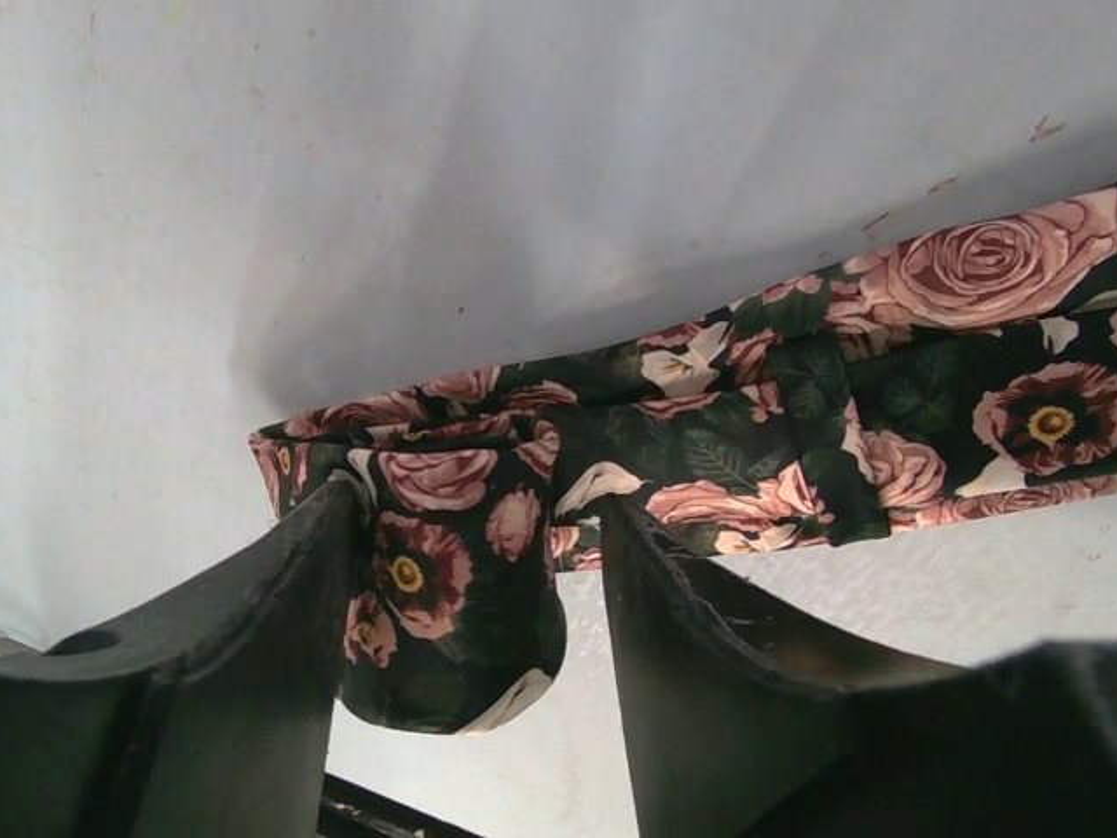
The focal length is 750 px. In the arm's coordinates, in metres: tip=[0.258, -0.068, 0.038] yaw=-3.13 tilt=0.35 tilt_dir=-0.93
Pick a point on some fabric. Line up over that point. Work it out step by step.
Fabric: at (974, 376)
Where the gripper would land: (476, 509)
Gap right in the picture ≈ 0.086 m
Gap up in the picture ≈ 0.030 m
Picture right, in the arm's axes = (cos(yaw), sin(yaw)) = (cos(-3.13), sin(-3.13)) = (-1.000, -0.012)
Picture up, in the arm's axes = (-sin(yaw), cos(yaw)) = (0.012, -1.000)
Move = gap right × picture right + gap up × picture up = 0.086 × (-1.000, -0.012) + 0.030 × (0.012, -1.000) = (-0.086, -0.031) m
New position = tip + move = (0.258, -0.068) + (-0.086, -0.031) = (0.172, -0.099) m
Distance to move = √((-0.086)² + (-0.031)²) = 0.091 m
Lined up to begin with (within 0.02 m)? 0.091 ≥ 0.02, so no
